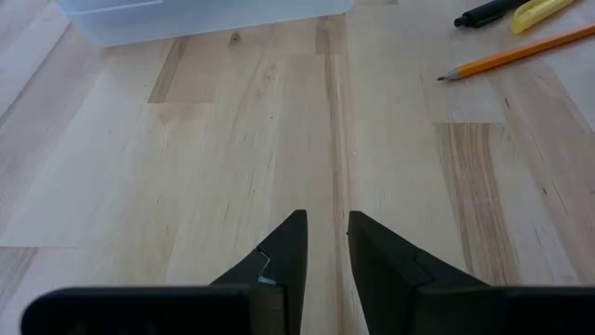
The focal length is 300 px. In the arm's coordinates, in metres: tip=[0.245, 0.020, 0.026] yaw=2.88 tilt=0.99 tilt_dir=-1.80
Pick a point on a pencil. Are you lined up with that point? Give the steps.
Pencil: pixel (523, 51)
Spot straight below the gripper: (326, 261)
Error right in the image: about 0.142 m
Error up in the image: about 0.136 m
Image right, in the arm's axes = (cos(yaw), sin(yaw)) = (cos(2.88), sin(2.88)) = (-0.966, 0.259)
Image up, in the arm's axes = (-sin(yaw), cos(yaw)) = (-0.259, -0.966)
Move = error right * image right + error up * image up = 0.142 * (-0.966, 0.259) + 0.136 * (-0.259, -0.966) = (-0.172, -0.095) m
New position = tip + move = (0.245, 0.020) + (-0.172, -0.095) = (0.073, -0.075) m
Length of the move = sqrt((-0.172)^2 + (-0.095)^2) = 0.196 m
Lined up (within 0.02 m)? 0.196 >= 0.02, so no
